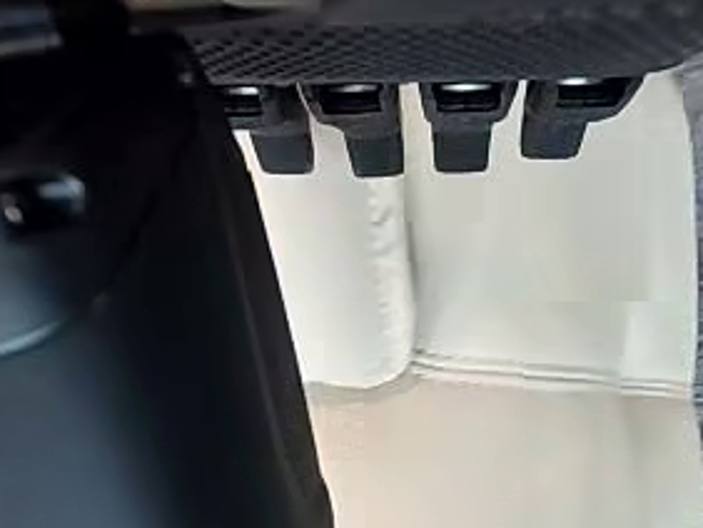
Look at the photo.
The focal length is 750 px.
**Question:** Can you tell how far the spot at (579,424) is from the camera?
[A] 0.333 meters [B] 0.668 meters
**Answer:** [A]

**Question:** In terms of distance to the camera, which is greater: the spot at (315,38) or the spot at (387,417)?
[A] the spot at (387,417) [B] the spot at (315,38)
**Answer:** [A]

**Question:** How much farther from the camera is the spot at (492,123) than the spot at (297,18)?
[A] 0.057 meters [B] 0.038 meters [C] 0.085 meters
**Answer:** [A]

